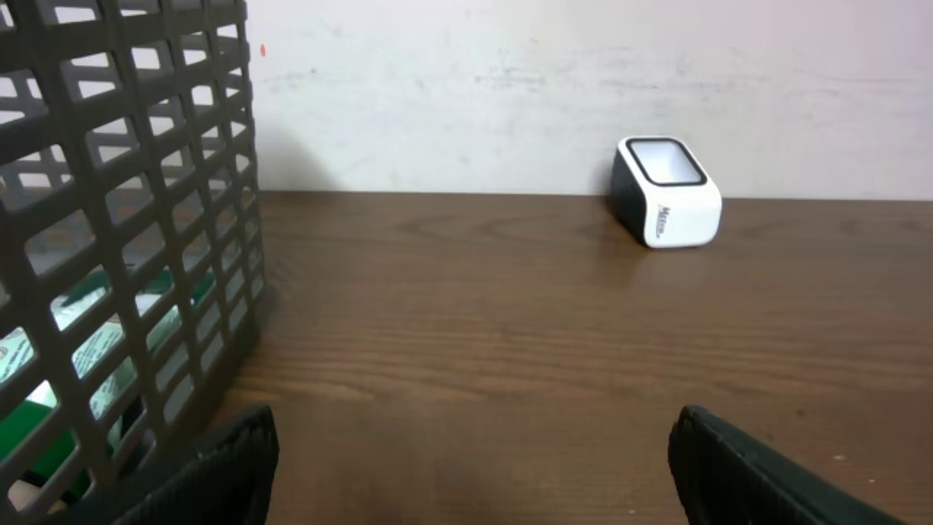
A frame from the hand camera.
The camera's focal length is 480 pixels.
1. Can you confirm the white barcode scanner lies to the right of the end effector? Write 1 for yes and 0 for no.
1
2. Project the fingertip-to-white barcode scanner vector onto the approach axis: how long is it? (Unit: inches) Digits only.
15.3
